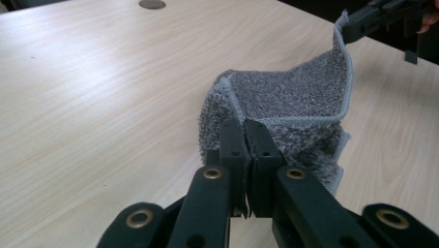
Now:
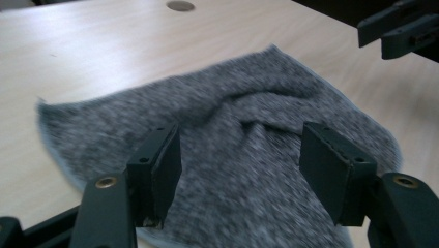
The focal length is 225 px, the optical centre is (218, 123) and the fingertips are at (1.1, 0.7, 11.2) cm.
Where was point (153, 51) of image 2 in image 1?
[128, 48]
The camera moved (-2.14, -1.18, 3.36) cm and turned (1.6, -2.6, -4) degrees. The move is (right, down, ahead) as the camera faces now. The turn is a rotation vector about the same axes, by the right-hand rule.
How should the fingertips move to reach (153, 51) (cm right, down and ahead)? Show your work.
In image 1: (128, 48)
Lens distortion: small
Corrected for the turn = (128, 48) rotated by (-1.6, 2.6, 4) degrees = (145, 51)
Parallax in x = 145 − 153 = -8 px, too small to triangulate
Estimated depth ≈ 28.1 cm
Right of the camera = (x − centre x) × depth / focal length = (153 − 218) × 28.1 / 225 = -8.1 cm
Down from the camera = (y − centre y) × depth / focal length = (51 − 123) × 28.1 / 225 = -9.0 cm
Offset = (right, down, depth) − fingertips = (-8.1, -9.0, 28.1) − (1.1, 0.7, 11.2) = (-9.2, -9.7, 16.9) cm
Would closing now pinch that exact spot? no
